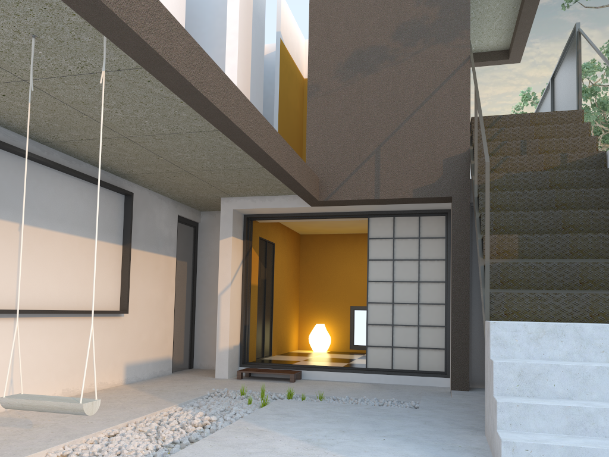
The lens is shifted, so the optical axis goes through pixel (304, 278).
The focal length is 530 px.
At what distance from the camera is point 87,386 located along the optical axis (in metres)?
5.02

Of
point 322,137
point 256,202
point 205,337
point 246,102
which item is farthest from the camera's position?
point 205,337

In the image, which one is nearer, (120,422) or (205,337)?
(120,422)

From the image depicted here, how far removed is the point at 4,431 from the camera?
3.43 m

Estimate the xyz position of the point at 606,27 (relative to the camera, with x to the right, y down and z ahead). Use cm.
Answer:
(916, -761, 1593)

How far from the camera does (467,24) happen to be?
5.50 meters

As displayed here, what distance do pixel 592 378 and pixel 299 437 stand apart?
166cm

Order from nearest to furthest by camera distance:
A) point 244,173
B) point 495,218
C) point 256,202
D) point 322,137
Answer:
point 495,218 → point 244,173 → point 322,137 → point 256,202

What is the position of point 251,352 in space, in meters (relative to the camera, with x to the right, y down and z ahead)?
(-0.71, 1.00, 7.04)

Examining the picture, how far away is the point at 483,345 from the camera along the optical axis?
223 inches

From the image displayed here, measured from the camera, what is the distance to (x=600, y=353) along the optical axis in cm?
293

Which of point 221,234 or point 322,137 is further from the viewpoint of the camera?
point 221,234

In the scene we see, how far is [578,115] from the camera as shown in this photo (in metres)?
5.41

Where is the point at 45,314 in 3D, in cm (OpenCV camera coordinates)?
(-221, 31, 449)

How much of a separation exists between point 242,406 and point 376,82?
12.1 ft

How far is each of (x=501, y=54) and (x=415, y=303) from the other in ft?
17.0

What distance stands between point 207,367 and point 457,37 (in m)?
5.05

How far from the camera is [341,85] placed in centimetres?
581

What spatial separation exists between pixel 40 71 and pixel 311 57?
3528 millimetres

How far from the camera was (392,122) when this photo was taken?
5632 mm

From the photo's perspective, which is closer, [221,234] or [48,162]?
[48,162]

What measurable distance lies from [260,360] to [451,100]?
4.08 metres

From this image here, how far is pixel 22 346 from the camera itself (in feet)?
13.9
